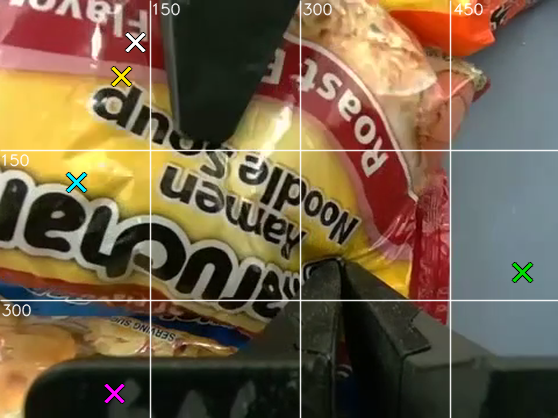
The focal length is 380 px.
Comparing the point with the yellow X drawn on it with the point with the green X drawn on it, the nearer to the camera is the point with the yellow X drawn on it.
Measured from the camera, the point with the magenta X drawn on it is 37 millimeters away.
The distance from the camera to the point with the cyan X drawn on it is 79 millimeters.
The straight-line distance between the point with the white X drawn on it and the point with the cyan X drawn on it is 32 millimeters.
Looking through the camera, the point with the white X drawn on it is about 81 millimeters away.
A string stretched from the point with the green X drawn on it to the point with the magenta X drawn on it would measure 108 millimeters.
